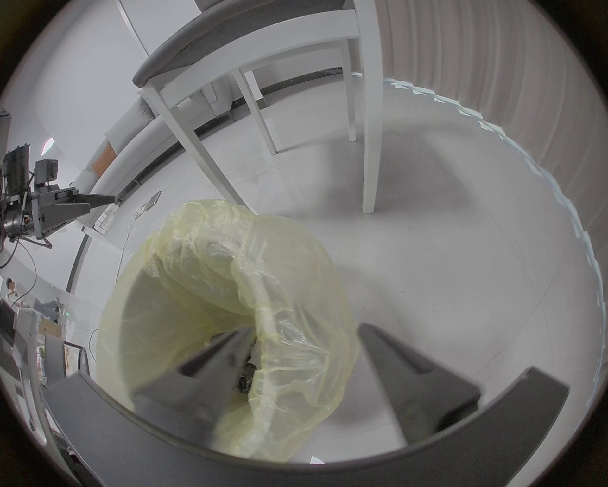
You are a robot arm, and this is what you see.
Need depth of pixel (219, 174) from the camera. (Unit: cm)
Pixel (219, 174) sits about 32.7 cm away.

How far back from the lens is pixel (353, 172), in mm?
I'd estimate 475 mm.

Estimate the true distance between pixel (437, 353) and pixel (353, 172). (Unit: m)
Around 0.505 m.

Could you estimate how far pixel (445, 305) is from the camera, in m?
0.247 m.

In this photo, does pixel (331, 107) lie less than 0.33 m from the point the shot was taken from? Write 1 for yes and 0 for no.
0

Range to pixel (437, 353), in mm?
Roughly 211 mm.

